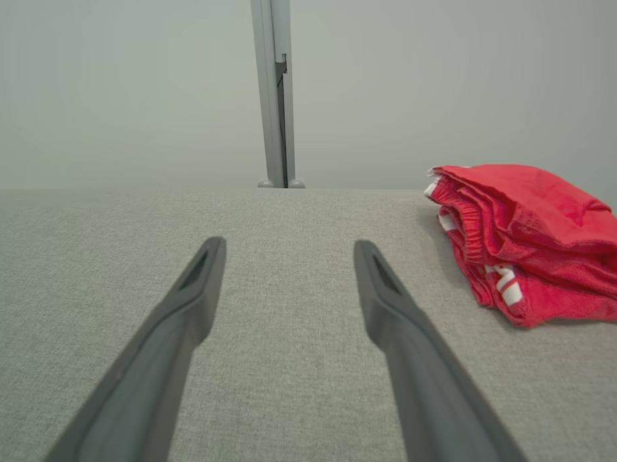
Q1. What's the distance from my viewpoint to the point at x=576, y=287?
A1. ~0.239 meters

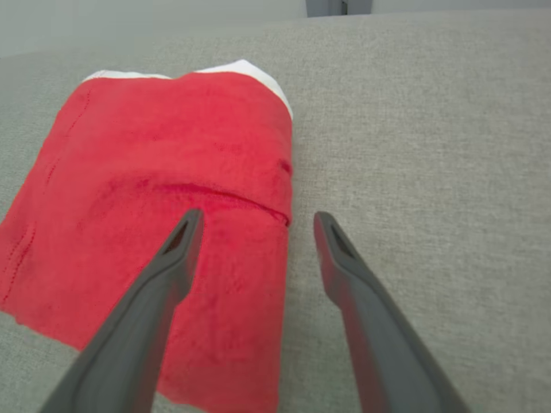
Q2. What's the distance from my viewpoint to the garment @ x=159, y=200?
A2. ~0.132 meters

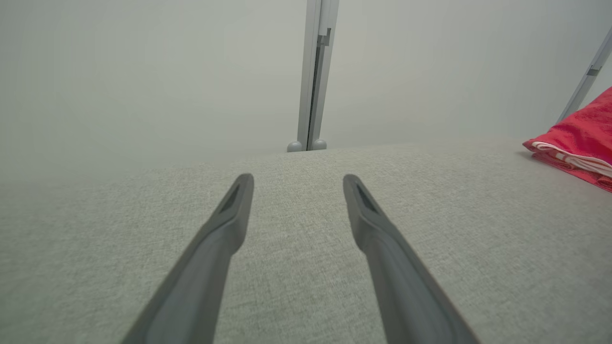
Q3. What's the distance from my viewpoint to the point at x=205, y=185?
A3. ~0.235 meters

